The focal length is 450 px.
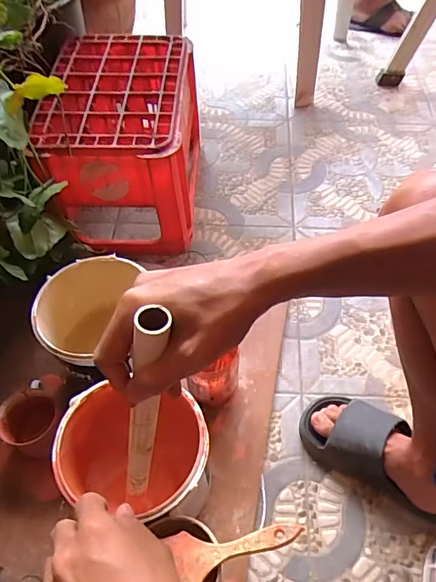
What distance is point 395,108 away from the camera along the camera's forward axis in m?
1.231

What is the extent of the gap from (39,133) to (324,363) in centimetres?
64.1

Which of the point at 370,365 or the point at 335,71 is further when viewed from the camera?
the point at 335,71

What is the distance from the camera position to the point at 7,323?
1.096 metres

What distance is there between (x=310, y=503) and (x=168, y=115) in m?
0.692

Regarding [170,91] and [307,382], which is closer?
[307,382]

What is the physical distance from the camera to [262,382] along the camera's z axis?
0.767m

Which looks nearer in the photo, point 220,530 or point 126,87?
point 220,530

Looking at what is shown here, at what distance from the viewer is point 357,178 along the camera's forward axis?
1.074m

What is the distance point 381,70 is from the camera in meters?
1.324

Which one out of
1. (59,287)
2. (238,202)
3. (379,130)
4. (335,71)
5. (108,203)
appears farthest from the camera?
(335,71)

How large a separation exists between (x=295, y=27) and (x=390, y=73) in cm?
39.5

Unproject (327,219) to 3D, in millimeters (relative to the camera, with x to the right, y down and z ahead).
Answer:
(247, -160, 1009)

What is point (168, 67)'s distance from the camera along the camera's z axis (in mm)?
904

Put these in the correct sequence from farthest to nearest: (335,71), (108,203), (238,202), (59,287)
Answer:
(335,71) > (238,202) > (108,203) > (59,287)

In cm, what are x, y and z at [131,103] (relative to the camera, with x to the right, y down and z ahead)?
(-15.8, -34.5, 85.5)

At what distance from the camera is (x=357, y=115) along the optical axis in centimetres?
122.6

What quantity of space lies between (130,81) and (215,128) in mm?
362

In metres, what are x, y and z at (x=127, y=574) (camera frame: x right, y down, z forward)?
(-0.052, 0.165, 0.252)

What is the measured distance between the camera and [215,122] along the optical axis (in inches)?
48.02

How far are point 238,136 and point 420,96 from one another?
54.1 centimetres

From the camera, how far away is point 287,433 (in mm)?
725

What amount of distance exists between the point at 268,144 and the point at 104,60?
16.80 inches
